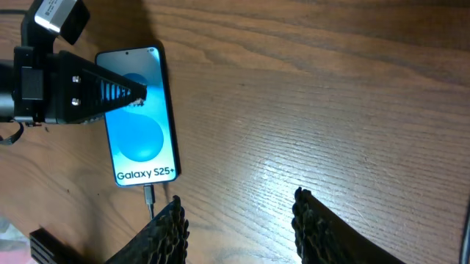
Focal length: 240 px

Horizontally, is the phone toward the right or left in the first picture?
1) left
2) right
1
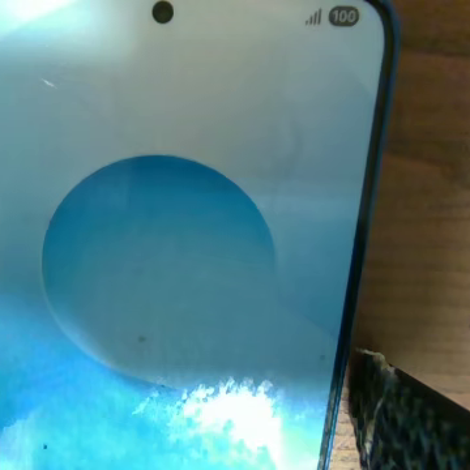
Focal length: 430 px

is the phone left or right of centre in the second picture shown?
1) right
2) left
2
